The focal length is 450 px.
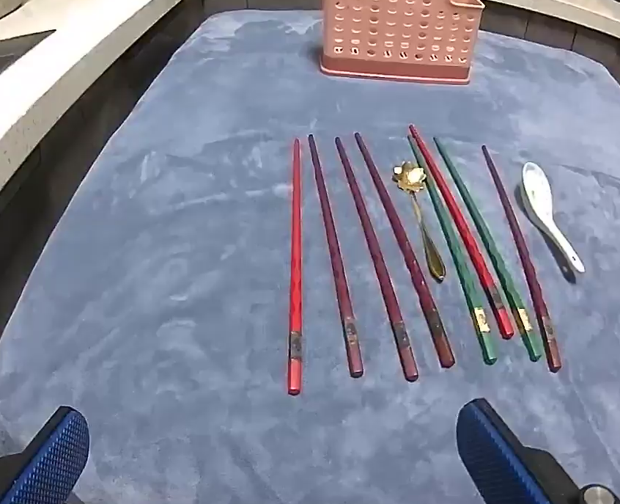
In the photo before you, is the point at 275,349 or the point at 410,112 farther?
the point at 410,112

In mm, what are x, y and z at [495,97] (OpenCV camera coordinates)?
(227, -187, 494)

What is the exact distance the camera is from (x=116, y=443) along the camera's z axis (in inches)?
9.12

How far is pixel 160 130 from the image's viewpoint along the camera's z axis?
42.9 centimetres

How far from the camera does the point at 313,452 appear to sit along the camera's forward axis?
0.769 feet

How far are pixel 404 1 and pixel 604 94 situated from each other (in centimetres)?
36.3

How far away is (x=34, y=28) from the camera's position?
1.729ft

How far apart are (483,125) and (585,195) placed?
13.3 cm

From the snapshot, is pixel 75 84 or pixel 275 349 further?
pixel 75 84

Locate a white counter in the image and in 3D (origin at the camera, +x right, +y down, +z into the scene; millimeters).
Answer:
(92,25), at (-283, -310, 500)

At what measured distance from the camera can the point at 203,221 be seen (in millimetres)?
346

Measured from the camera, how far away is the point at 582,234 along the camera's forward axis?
1.146ft

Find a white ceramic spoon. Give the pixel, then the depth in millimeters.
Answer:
(544, 219), 345 millimeters

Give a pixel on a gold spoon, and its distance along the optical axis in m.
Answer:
(420,216), 0.355 m

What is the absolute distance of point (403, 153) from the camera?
407mm

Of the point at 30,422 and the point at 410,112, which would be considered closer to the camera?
the point at 30,422

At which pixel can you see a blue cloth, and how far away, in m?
(195, 274), 0.312 m

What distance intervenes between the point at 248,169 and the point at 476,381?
0.25 m

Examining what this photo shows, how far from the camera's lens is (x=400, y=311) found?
0.29 meters

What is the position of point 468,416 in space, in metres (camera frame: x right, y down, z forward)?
(0.041, 0.041, 0.104)

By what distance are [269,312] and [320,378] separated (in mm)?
58

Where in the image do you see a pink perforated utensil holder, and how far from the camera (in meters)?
[398,14], 0.442 meters
